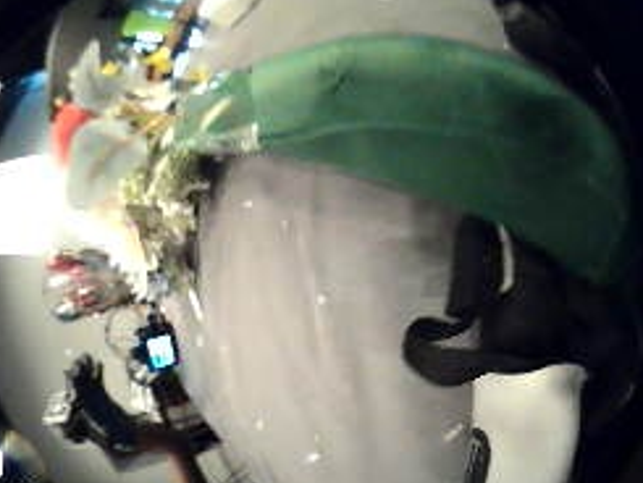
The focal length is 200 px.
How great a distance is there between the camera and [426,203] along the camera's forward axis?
3.61 inches

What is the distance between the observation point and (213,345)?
10.19 inches

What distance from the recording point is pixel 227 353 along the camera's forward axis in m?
0.233

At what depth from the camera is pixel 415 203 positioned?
0.311ft

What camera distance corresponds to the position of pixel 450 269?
8.5cm
